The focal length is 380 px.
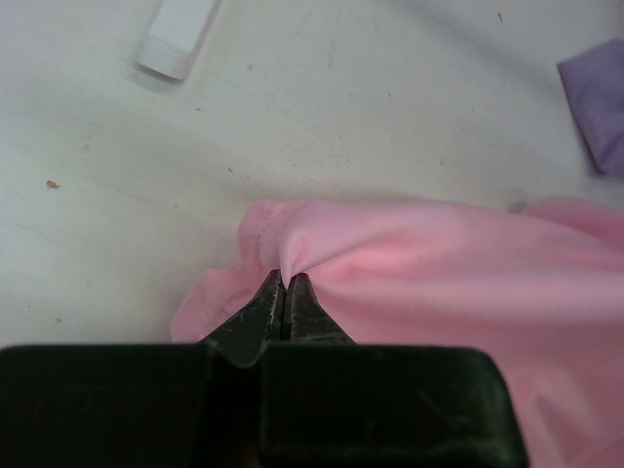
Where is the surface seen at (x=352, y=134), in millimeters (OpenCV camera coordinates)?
(36, -79, 291)

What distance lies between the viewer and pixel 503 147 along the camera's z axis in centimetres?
33.3

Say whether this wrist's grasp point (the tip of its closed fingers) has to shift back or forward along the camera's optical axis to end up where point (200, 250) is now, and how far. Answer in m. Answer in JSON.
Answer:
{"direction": "forward", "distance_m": 0.092}

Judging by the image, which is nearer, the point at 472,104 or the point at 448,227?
the point at 448,227

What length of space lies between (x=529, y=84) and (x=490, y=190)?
12.6cm

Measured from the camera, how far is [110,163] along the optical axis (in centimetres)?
23.6

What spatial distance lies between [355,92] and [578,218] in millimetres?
221

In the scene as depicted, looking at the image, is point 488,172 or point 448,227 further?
point 488,172

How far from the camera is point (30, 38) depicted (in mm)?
237

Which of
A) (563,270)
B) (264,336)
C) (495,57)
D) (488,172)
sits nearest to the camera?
(264,336)

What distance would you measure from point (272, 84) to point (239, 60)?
29 millimetres

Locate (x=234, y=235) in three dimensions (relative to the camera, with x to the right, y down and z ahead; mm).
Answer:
(-46, -1, 250)

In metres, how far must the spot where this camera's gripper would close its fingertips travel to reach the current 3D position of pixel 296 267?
0.006

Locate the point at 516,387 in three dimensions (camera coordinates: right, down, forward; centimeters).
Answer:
(15.4, 10.9, 27.6)

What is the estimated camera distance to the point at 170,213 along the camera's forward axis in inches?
9.48

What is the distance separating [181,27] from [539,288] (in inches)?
11.91

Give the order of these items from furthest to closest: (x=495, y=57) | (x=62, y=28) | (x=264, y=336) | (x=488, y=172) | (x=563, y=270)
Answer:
(x=495, y=57)
(x=488, y=172)
(x=563, y=270)
(x=62, y=28)
(x=264, y=336)

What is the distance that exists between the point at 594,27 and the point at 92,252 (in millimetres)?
522

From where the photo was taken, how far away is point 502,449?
0.029 m

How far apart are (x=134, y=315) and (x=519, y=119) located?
35.5cm

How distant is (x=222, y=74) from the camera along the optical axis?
270 mm

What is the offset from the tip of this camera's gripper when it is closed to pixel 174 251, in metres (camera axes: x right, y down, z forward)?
(-0.076, -0.008, 0.087)

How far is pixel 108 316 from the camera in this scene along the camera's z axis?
8.62 inches

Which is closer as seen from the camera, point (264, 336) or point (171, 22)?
point (264, 336)

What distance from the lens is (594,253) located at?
0.292 metres

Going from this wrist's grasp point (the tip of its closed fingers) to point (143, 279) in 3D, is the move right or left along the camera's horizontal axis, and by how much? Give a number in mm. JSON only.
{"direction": "left", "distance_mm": 91}

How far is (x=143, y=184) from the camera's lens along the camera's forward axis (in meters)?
0.240
